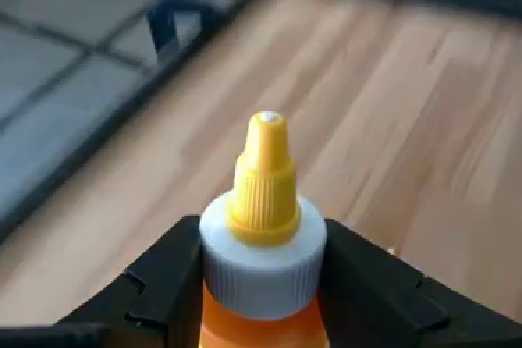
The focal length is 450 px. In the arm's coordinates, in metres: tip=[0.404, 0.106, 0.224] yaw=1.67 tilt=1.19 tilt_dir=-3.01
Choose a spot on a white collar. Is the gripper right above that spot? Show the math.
White collar: at (258, 274)
Where the gripper would land: (268, 242)
Error right in the picture ≈ -0.003 m
Error up in the picture ≈ -0.020 m
Picture right, in the arm's axes = (cos(yaw), sin(yaw)) = (cos(1.67), sin(1.67)) = (-0.099, 0.995)
Picture up, in the arm's axes = (-sin(yaw), cos(yaw)) = (-0.995, -0.099)
Move = error right · picture right + error up · picture up = -0.003 · (-0.099, 0.995) + (-0.020) · (-0.995, -0.099) = (0.020, -0.001) m
New position = tip + move = (0.404, 0.106) + (0.020, -0.001) = (0.424, 0.105) m
Distance to move = √(0.020² + (-0.001)²) = 0.02002 m
Lined up (within 0.02 m)? 0.02002 ≥ 0.02, so no
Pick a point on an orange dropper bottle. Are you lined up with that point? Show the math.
Orange dropper bottle: at (261, 244)
Where the gripper would land: (268, 242)
Error right in the picture ≈ -0.001 m
Error up in the picture ≈ -0.014 m
Picture right, in the arm's axes = (cos(yaw), sin(yaw)) = (cos(1.67), sin(1.67)) = (-0.099, 0.995)
Picture up, in the arm's axes = (-sin(yaw), cos(yaw)) = (-0.995, -0.099)
Move = error right · picture right + error up · picture up = -0.001 · (-0.099, 0.995) + (-0.014) · (-0.995, -0.099) = (0.014, 0.000) m
New position = tip + move = (0.404, 0.106) + (0.014, 0.000) = (0.418, 0.106) m
Distance to move = √(0.014² + 0.000²) = 0.014 m
Lined up (within 0.02 m)? 0.014 < 0.02, so yes
